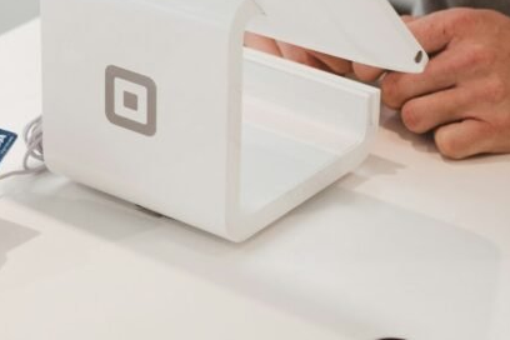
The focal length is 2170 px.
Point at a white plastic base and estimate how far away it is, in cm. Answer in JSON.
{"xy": [185, 99], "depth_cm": 113.2}
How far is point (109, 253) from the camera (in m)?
1.161
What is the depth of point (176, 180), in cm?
115.5
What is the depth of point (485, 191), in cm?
121.4
